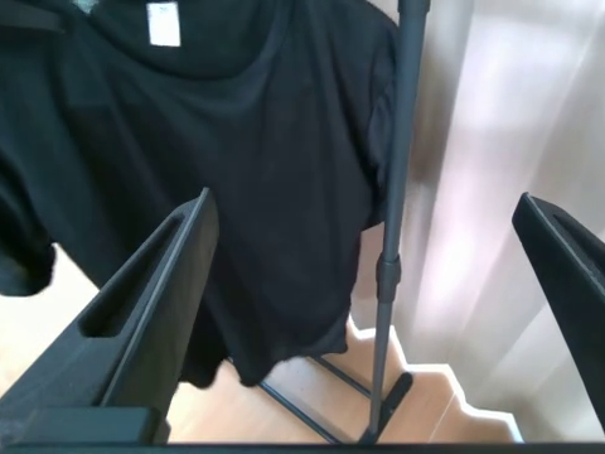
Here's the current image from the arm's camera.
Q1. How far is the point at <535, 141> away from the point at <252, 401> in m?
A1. 1.011

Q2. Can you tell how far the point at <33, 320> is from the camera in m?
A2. 1.433

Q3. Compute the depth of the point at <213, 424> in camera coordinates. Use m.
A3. 1.159

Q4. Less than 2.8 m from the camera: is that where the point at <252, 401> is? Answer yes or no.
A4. yes

